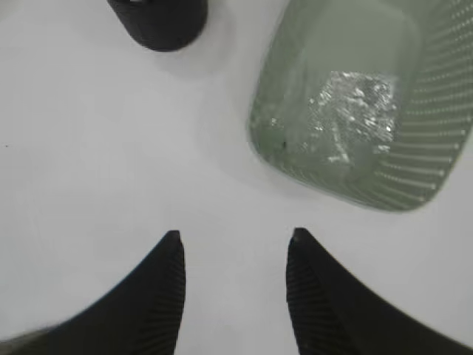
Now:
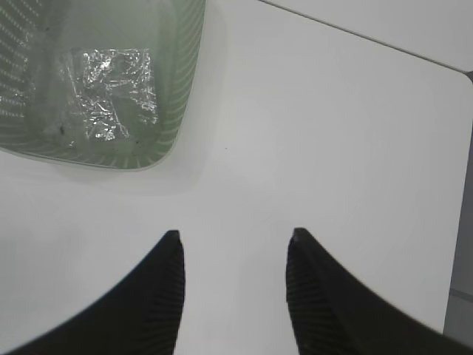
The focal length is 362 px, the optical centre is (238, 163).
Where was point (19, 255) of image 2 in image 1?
[226, 259]
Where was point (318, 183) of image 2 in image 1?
out of view
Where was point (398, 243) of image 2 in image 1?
out of view
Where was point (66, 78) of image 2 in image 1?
[302, 95]
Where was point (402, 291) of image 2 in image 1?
out of view
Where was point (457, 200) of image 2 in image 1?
out of view
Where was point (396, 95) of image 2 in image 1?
out of view
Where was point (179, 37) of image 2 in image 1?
[421, 64]
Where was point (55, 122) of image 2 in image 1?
[282, 137]
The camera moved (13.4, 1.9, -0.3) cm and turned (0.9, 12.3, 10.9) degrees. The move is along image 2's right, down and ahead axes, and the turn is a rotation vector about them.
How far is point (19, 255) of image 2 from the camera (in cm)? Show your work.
Match in image 1: (226, 259)
Lens distortion: small
Without the rotation = (226, 259) rotated by (-0.9, -12.3, -10.9) degrees = (166, 276)
Shift in x = 166 − 19 = 147 px
Pixels from centre = 166 − 238 = -72 px
Depth = (focal length × move right − pixels from centre × move ahead) / shift = (362 × 13.4 − (-72) × (-0.3)) / 147 = (4850.8 − 21.6) / 147 = 4829.2 / 147 = 32.9 cm
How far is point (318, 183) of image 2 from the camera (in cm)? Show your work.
Match in image 1: out of view, so can't triangulate
Depth ≈ 41.3 cm
